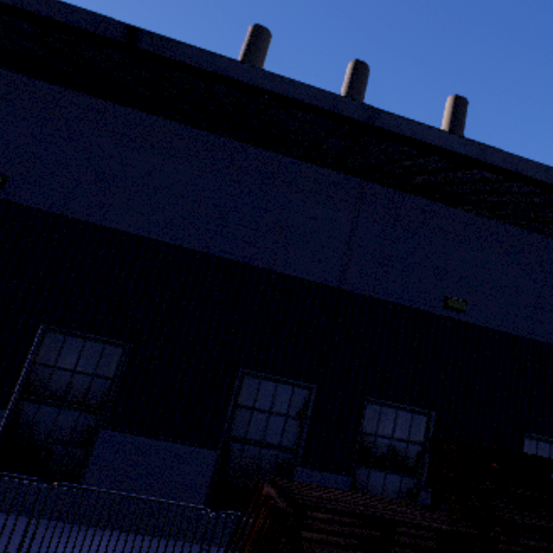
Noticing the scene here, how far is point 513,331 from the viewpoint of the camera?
36.6 ft

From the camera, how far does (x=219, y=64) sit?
16.3 ft

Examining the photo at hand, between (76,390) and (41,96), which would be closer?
(76,390)

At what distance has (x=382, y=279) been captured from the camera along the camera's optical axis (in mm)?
11131

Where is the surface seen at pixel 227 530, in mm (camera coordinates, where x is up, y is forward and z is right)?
(-4385, 9832, -733)

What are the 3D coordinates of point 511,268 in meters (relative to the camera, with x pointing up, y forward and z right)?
(0.20, 11.50, 5.39)

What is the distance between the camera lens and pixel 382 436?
34.6 feet

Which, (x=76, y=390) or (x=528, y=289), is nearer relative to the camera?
(x=76, y=390)

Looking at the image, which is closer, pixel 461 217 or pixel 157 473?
pixel 157 473

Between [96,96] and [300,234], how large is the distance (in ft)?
15.5

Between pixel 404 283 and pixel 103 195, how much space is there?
6198 mm

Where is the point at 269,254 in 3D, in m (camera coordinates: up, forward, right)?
(0.47, 11.02, -0.04)

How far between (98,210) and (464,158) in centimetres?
772

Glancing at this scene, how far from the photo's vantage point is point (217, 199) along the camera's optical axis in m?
11.2

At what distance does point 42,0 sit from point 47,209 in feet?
20.8

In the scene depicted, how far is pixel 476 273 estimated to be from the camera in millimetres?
11375

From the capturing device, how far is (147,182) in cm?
1111

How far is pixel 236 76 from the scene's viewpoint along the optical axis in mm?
4990

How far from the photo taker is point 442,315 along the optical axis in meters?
11.1

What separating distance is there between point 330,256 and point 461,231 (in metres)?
3.11

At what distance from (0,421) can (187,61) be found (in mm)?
7510
